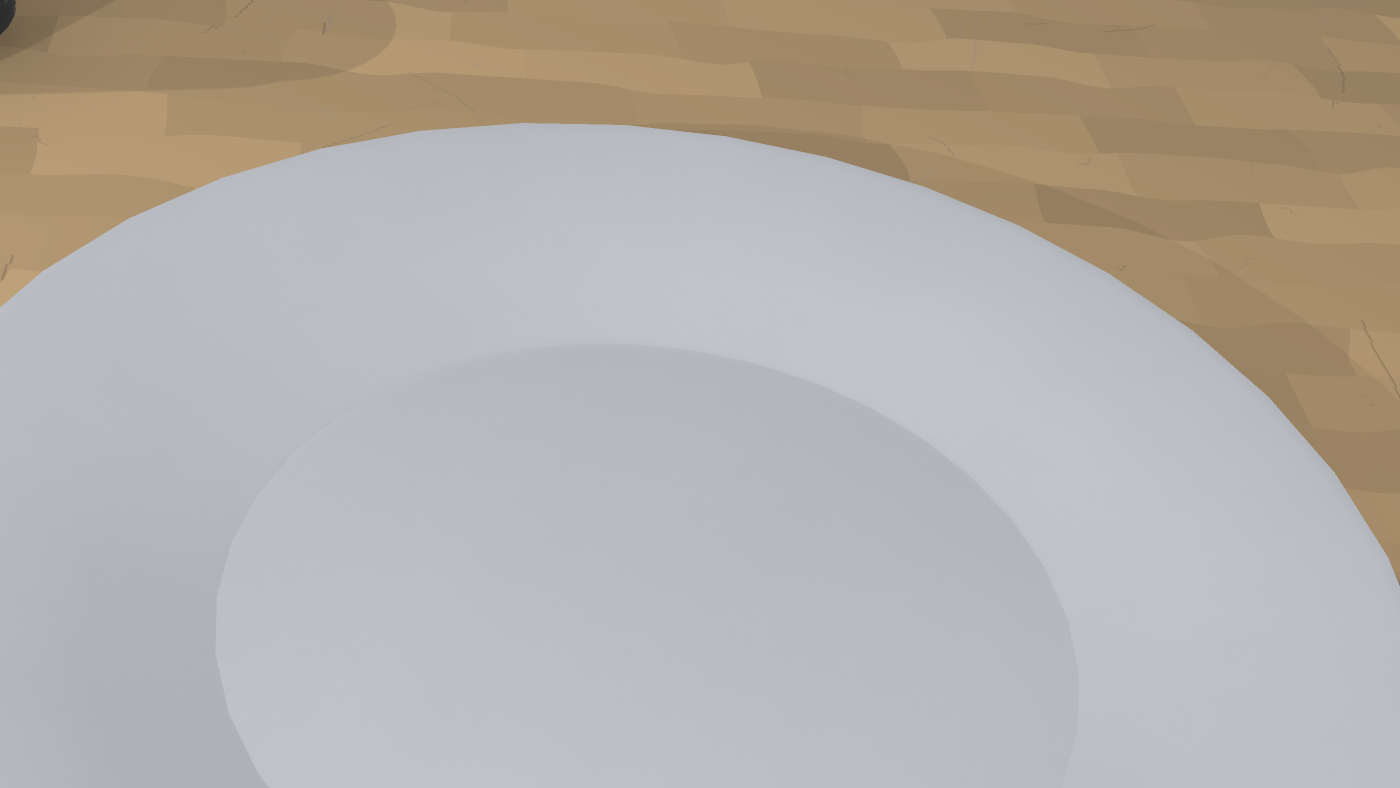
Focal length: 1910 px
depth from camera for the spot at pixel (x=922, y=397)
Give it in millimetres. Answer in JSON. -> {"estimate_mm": 379}
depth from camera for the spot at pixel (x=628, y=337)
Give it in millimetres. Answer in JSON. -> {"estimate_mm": 385}
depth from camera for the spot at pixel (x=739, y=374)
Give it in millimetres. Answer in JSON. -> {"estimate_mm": 381}
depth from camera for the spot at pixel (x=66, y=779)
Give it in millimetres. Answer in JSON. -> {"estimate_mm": 274}
